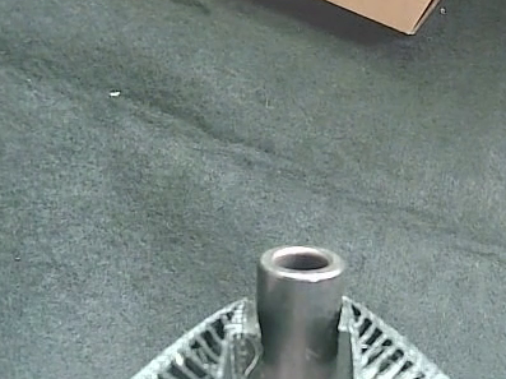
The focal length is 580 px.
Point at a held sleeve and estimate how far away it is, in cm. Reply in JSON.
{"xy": [300, 352], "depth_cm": 12.1}
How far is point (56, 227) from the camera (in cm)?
23.1
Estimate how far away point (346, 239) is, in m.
0.262
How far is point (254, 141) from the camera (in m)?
0.268
